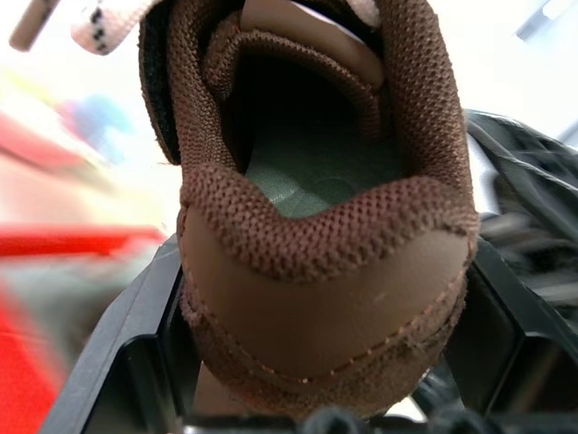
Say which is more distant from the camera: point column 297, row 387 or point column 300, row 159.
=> point column 300, row 159
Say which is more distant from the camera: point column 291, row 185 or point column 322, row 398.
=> point column 291, row 185
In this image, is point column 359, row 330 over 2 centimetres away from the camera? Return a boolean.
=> true
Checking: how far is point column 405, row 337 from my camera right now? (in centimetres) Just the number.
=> 5.7
